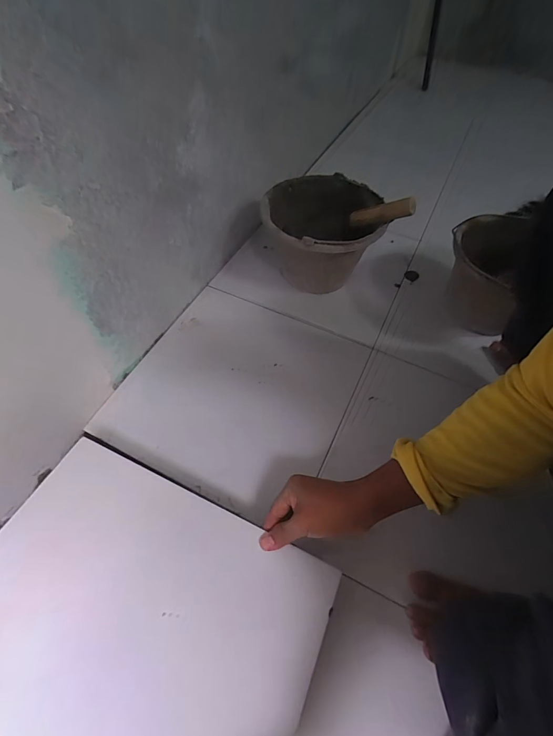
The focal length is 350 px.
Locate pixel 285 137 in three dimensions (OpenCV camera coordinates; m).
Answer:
(0.029, -0.740, 1.136)

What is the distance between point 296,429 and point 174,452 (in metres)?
0.208

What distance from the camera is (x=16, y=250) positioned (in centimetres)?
40.5

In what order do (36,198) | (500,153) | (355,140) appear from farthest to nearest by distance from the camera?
1. (500,153)
2. (355,140)
3. (36,198)

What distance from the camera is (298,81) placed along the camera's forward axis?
36.72 inches

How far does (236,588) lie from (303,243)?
1.790 ft

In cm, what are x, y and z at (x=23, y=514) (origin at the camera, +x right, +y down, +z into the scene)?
(-30.4, 17.7, 42.7)

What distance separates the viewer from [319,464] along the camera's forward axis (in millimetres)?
586

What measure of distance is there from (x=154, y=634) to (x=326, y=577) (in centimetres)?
19.9

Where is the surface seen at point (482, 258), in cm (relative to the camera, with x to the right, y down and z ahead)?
(45.9, -24.5, 78.8)

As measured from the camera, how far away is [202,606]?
1.305 feet

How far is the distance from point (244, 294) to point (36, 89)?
480mm

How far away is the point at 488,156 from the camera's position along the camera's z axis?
4.802ft

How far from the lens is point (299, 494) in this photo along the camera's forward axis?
429 mm

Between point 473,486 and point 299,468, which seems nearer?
point 473,486

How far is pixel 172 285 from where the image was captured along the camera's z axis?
697mm

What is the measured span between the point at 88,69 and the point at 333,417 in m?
0.575

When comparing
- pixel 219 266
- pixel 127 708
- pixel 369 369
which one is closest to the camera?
pixel 127 708

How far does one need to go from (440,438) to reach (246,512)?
30.4 centimetres

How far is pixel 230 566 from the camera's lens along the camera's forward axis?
1.394 ft

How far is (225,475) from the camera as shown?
56.9 cm

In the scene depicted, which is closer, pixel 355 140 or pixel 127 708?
pixel 127 708

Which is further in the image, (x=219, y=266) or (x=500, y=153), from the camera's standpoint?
(x=500, y=153)
